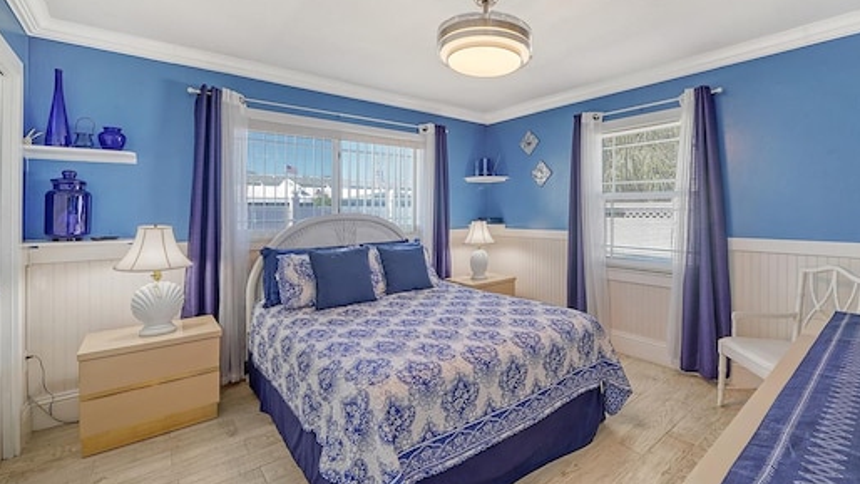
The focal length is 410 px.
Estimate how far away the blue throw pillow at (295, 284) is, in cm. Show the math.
Edge pixels: (294, 253), (294, 309)
Actual span ≈ 38.1 cm
Span in the image = 309 - 253 = 56 px
Distance from the camera = focal length × actual span / span in the image = 410 × 38.1 / 56 = 278.9 cm
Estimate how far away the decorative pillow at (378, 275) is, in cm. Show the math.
Edge pixels: (374, 246), (381, 298)
Actual span ≈ 40.7 cm
Span in the image = √((381 - 374)² + (298 - 246)²) = 52 px
Distance from the camera = focal length × actual span / span in the image = 410 × 40.7 / 52 = 320.9 cm
